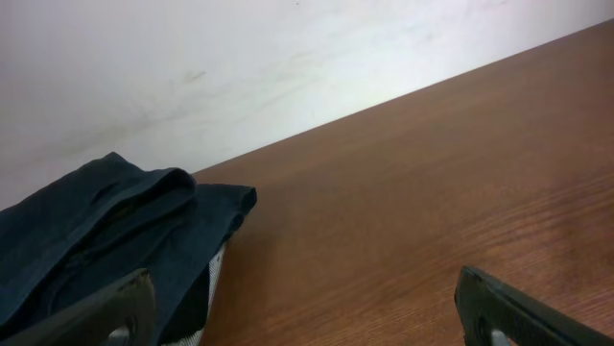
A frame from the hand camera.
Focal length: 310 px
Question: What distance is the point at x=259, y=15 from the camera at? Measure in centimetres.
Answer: roughly 53.0 cm

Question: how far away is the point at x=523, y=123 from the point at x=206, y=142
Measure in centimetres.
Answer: roughly 53.2 cm

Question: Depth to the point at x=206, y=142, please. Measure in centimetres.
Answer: roughly 60.3 cm

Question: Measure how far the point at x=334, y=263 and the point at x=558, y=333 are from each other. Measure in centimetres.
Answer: roughly 27.8 cm

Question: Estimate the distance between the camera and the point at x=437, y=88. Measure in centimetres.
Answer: roughly 63.5 cm

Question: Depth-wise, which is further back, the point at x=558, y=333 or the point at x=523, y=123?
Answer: the point at x=523, y=123

